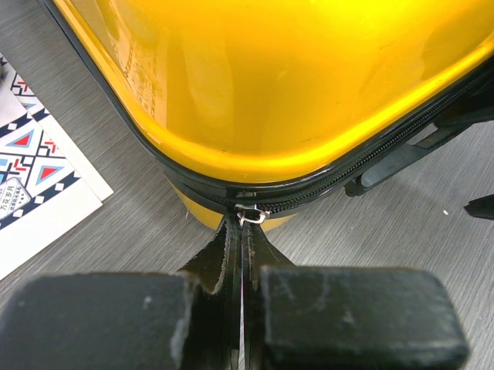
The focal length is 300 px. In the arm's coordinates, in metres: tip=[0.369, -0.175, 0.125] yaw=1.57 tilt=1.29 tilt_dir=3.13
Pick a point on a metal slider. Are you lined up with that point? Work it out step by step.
Metal slider: at (251, 216)
Where the gripper would land if lowered vertically: (240, 223)
Offset right in the picture ~ 0.004 m
Offset up in the picture ~ -0.001 m
Picture right, in the arm's axes = (cos(yaw), sin(yaw)) = (cos(1.57), sin(1.57)) = (0.001, 1.000)
Picture up, in the arm's axes = (-sin(yaw), cos(yaw)) = (-1.000, 0.001)
Move = offset right * picture right + offset up * picture up = 0.004 * (0.001, 1.000) + (-0.001) * (-1.000, 0.001) = (0.001, 0.004) m
New position = tip + move = (0.369, -0.175) + (0.001, 0.004) = (0.370, -0.171) m
Length of the move = sqrt(0.001**2 + 0.004**2) = 0.004 m
Lined up (within 0.02 m)? 0.004 < 0.02, so yes
